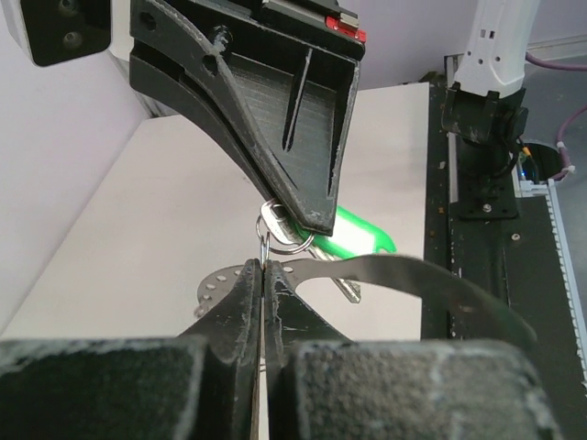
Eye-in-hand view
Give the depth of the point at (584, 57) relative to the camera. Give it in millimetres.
697

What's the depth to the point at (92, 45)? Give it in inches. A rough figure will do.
8

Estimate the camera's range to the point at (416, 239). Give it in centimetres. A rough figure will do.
57

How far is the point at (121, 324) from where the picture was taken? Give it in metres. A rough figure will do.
0.61

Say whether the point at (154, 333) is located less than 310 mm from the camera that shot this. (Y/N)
N

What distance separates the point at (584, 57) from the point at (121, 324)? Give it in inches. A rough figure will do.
35

